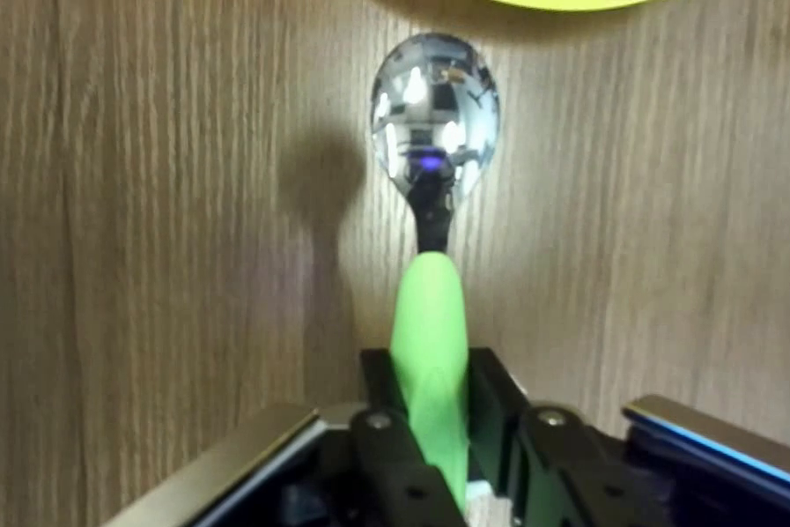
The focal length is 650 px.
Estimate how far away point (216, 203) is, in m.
0.219
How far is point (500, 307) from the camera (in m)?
0.237
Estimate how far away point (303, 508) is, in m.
0.102
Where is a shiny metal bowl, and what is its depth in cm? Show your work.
Location: (436, 114)
Edges: (372, 142), (496, 142)
Span in the image = 496 - 372 = 124 px
Physical span ≈ 3.0 cm
Distance = focal length * physical span / span in the image = 650 * 3.0 / 124 = 15.7 cm
